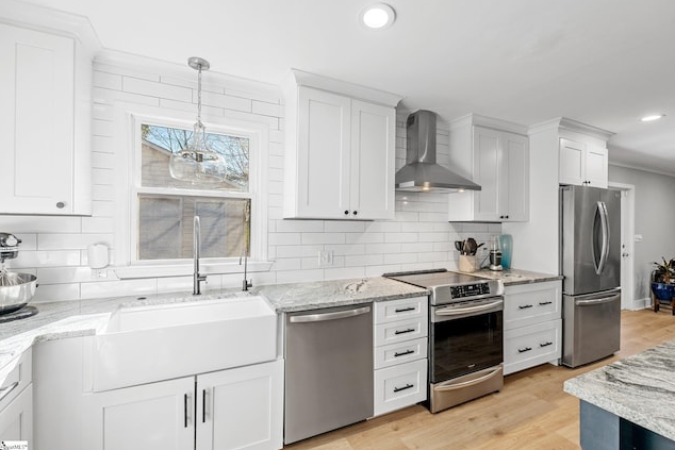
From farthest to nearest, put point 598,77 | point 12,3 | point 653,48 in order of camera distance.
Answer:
point 598,77 → point 653,48 → point 12,3

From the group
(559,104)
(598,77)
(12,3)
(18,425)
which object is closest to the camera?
(18,425)

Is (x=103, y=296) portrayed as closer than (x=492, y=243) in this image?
Yes

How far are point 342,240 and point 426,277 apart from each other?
0.85 metres

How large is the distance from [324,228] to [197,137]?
1.19 meters

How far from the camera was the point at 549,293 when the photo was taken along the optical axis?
3.05 metres

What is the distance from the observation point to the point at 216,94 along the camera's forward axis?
2.34 metres

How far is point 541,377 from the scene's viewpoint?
2938 millimetres

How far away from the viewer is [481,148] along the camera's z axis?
10.3ft

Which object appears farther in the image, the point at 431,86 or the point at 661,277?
the point at 661,277

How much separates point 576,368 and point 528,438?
1514mm

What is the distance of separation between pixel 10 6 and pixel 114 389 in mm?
1943

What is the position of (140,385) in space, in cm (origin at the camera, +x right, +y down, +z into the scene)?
(-98, 80, 156)

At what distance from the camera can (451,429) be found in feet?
7.11

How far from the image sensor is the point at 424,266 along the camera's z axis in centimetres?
319

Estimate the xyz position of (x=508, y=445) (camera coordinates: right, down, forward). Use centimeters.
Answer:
(110, 141, 201)

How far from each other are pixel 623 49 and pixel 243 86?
2.51 meters

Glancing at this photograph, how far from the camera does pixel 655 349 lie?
1191 millimetres

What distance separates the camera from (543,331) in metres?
3.02

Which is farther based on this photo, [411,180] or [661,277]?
[661,277]

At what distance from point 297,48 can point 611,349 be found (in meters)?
4.21

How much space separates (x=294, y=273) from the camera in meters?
2.58

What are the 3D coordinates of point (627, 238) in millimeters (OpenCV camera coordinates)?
(4813, 227, 5197)
